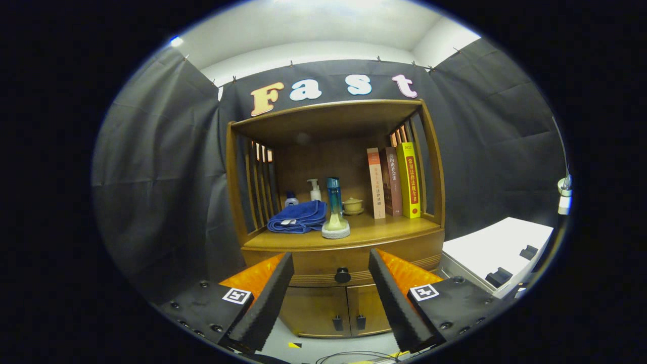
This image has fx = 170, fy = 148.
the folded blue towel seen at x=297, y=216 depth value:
53 centimetres.
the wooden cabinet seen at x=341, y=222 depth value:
47 centimetres.
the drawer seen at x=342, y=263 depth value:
37 centimetres.
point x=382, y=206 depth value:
55 centimetres.
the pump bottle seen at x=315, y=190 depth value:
72 centimetres.
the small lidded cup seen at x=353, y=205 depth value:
65 centimetres.
